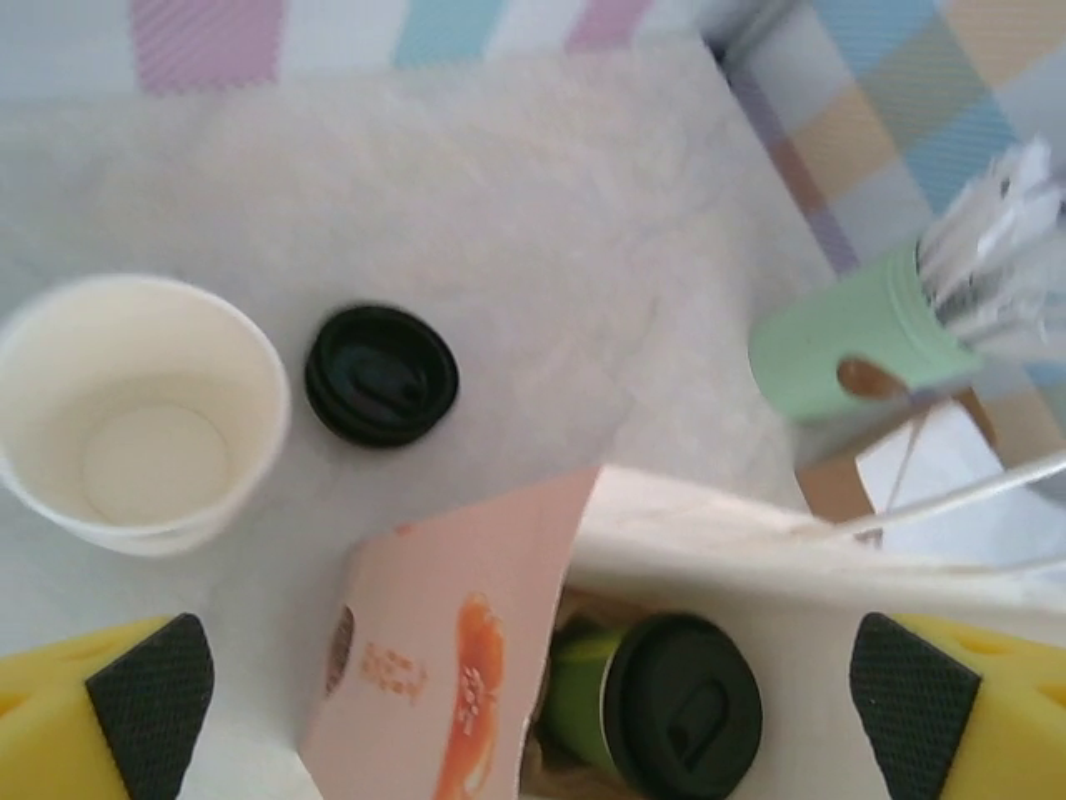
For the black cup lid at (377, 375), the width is eighty-five millimetres.
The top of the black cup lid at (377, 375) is forty-three millimetres above the table.
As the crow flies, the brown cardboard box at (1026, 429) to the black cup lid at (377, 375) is six hundred forty-three millimetres.
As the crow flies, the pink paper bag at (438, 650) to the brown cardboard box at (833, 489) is four hundred twenty-two millimetres.
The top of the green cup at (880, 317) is one hundred fifty millimetres above the table.
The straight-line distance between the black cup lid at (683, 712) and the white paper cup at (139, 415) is two hundred eighty-nine millimetres.
